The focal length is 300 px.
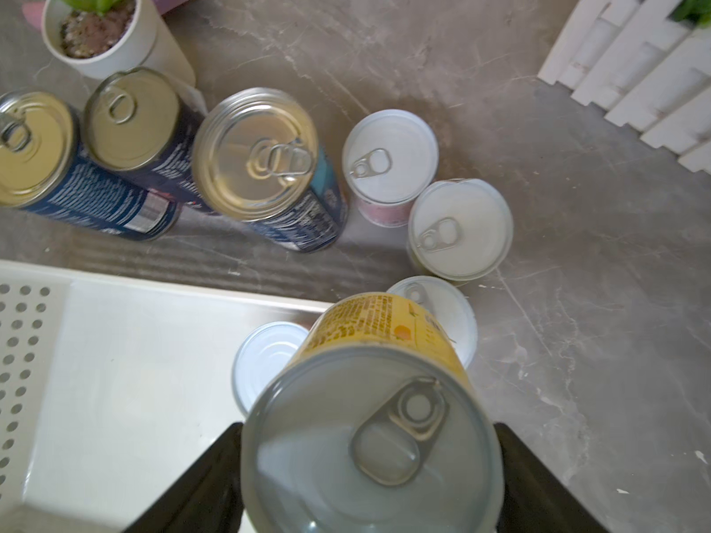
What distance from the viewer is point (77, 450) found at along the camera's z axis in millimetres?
302

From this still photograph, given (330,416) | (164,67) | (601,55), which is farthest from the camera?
(164,67)

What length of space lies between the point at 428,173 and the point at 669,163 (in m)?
0.24

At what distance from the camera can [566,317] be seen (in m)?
0.26

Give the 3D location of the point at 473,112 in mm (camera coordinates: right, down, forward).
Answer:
(121, -146, 301)

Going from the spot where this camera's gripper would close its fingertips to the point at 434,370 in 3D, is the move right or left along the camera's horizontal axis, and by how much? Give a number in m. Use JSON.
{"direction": "right", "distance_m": 0.020}

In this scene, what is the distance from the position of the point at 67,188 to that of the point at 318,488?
26.5 cm

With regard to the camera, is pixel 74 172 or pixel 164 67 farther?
pixel 164 67

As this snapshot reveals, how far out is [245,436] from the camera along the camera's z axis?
0.300 feet

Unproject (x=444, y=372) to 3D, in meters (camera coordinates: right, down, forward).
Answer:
(0.026, 0.028, 0.085)

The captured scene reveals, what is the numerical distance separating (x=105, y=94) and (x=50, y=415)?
0.982 ft

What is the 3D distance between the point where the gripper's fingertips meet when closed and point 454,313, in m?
0.14

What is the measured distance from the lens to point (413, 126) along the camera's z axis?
0.24 m

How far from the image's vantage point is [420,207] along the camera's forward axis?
23.2 centimetres

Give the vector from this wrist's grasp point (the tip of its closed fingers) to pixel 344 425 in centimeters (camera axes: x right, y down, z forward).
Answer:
(-0.6, -0.7, -0.5)

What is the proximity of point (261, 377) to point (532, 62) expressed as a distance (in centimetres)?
37.7

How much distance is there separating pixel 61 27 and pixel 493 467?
0.43 metres

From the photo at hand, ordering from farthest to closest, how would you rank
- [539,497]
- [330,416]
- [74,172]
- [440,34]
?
[440,34]
[74,172]
[330,416]
[539,497]

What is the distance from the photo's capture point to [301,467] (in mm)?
91

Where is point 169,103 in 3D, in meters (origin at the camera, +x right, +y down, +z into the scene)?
(-0.133, -0.109, 0.219)

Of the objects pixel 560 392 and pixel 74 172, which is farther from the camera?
pixel 560 392

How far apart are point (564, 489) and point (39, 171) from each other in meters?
0.34

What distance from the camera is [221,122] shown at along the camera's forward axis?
8.20 inches

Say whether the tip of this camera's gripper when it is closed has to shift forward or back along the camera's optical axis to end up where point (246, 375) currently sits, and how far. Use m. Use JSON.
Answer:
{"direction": "forward", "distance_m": 0.136}

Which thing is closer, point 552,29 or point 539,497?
point 539,497

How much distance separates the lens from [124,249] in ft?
1.08

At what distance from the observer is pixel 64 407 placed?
0.31 metres
